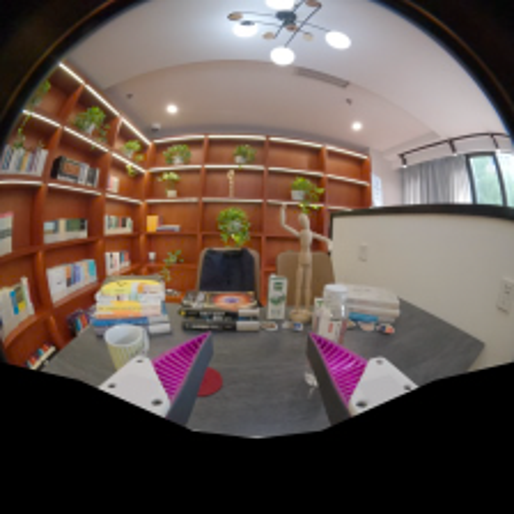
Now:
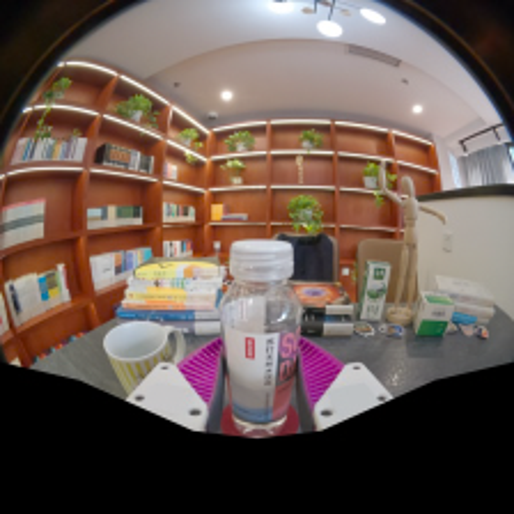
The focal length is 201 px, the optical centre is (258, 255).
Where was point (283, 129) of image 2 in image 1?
[219, 144]
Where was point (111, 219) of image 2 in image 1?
[61, 232]
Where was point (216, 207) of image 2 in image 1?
[152, 219]
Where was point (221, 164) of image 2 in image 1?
[158, 176]
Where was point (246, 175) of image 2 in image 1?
[180, 187]
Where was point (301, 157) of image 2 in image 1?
[233, 171]
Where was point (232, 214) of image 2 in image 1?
[166, 225]
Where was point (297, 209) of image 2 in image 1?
[226, 221]
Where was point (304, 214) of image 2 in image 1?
[232, 226]
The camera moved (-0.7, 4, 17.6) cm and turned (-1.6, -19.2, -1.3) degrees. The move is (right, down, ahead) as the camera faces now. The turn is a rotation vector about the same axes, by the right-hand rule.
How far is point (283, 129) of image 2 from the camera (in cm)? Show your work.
Match in image 1: (219, 144)
Lens distortion: too large to triangulate
Estimated depth ≈ 219.4 cm
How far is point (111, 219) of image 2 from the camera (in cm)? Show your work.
Match in image 1: (61, 232)
Lens distortion: too large to triangulate
Estimated depth ≈ 124.1 cm
